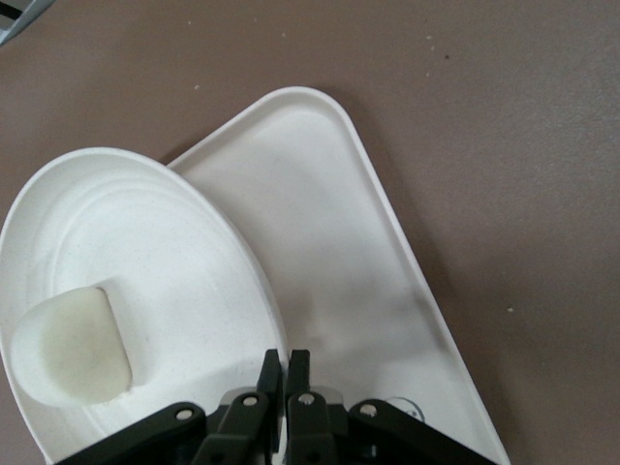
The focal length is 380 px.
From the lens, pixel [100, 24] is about 24.1cm away.
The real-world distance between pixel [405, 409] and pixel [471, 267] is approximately 7.3cm.
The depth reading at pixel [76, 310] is 17.7cm.
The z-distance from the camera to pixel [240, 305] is 16.3cm.
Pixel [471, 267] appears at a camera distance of 16.3cm.
